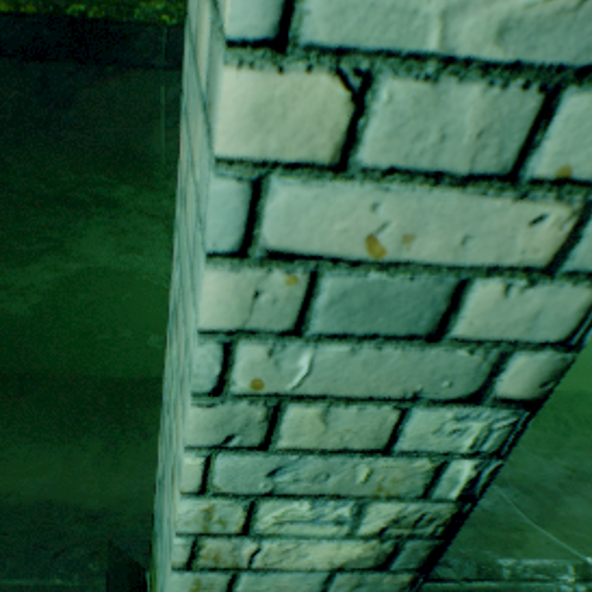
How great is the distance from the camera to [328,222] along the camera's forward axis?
694mm

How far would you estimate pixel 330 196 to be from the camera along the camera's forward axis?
0.68 metres

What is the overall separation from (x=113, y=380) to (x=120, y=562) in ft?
4.98

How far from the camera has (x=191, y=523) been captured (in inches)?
36.8

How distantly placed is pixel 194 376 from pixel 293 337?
0.12 meters

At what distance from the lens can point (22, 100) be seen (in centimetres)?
501

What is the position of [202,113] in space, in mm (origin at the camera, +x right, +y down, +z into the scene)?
(-99, -173, 745)

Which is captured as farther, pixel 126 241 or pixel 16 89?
pixel 16 89

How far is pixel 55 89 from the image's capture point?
16.8 feet

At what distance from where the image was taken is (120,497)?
2401mm

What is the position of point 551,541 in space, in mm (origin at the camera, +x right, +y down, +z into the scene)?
(887, 872, 2481)

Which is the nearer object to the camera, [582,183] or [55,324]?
[582,183]

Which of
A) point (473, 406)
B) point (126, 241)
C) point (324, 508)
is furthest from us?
point (126, 241)

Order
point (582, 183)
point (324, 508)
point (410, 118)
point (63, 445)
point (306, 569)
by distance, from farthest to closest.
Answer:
point (63, 445) > point (306, 569) > point (324, 508) > point (582, 183) > point (410, 118)

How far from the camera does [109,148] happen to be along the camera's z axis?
16.2 ft

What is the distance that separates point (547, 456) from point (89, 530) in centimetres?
207

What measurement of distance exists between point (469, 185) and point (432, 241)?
0.06 m

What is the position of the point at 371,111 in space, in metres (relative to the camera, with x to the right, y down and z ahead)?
(0.06, -0.14, 0.64)

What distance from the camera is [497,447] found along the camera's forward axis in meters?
0.94

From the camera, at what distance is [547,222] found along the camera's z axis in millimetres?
740

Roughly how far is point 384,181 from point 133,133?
468 centimetres

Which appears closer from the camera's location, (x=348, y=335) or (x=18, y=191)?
(x=348, y=335)

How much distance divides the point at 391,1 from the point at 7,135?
4.76 meters
